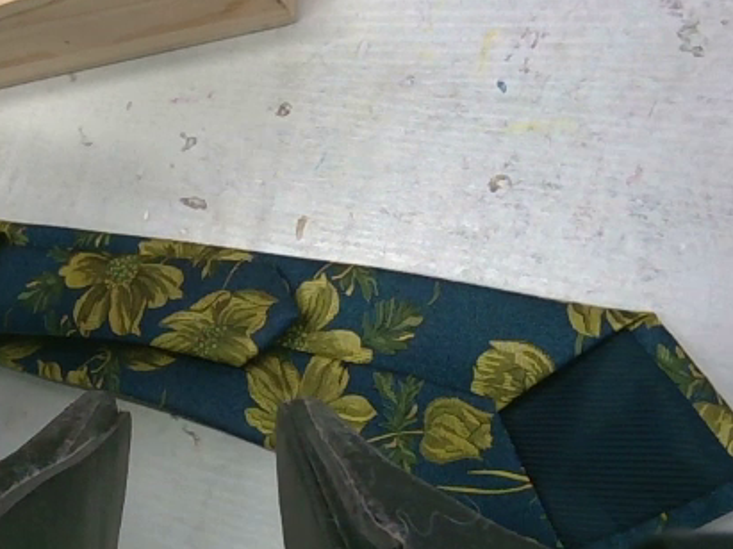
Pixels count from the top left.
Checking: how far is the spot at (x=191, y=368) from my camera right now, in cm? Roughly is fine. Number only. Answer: 24
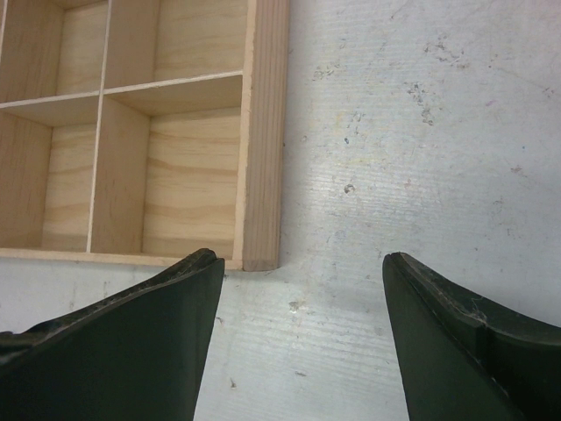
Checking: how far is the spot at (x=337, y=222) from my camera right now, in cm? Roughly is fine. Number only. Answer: 24
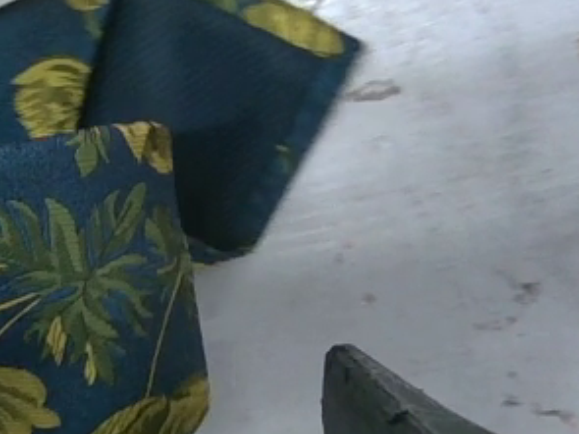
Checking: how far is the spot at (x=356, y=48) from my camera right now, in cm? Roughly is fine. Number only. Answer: 18
